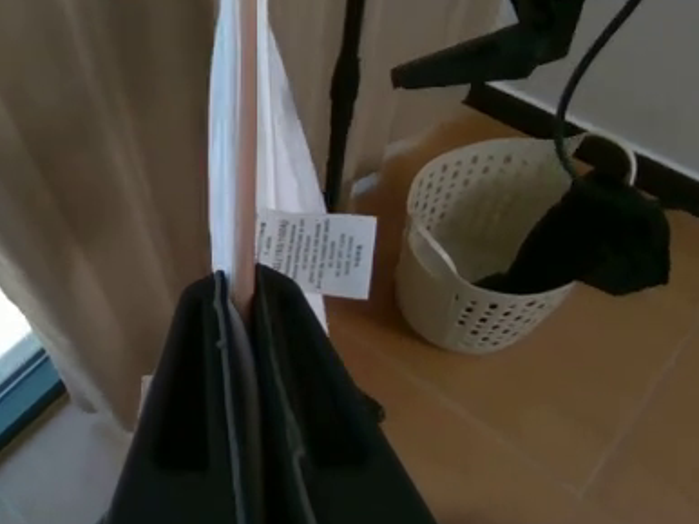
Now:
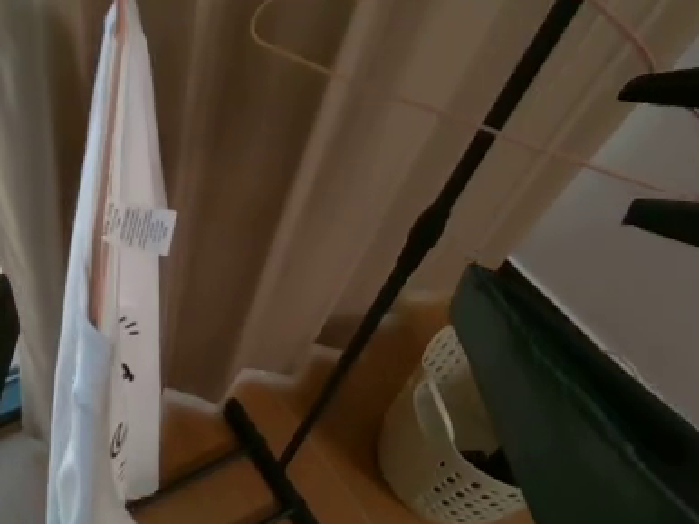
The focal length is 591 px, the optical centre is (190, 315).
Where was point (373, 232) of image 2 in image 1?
[320, 98]
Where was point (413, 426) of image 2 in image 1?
[421, 272]
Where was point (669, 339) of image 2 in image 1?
[658, 95]
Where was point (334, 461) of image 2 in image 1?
[360, 330]
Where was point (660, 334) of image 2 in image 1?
[647, 93]
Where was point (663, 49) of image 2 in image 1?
out of view
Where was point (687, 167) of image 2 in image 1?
out of view
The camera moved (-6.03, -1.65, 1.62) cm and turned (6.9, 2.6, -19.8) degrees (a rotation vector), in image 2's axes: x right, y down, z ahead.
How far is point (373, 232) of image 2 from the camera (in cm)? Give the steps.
In image 1: (320, 98)
Lens distortion: small
Corrected for the turn = (320, 98) rotated by (-6.9, -2.6, 19.8) degrees = (340, 225)
Disparity in x = 340 - 373 = -33 px
Pixels from centre = 340 - 190 = 150 px
Depth = (focal length * move right - pixels from centre * move ahead) / disparity = (591 * (-6.03) - 150 * 1.62) / (-33) = (-3563.73 - 243) / (-33) = -3806.73 / (-33) = 115.4 cm
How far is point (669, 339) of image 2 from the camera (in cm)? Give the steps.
In image 1: (658, 95)
Lens distortion: too large to triangulate
Estimated depth ~ 140.2 cm
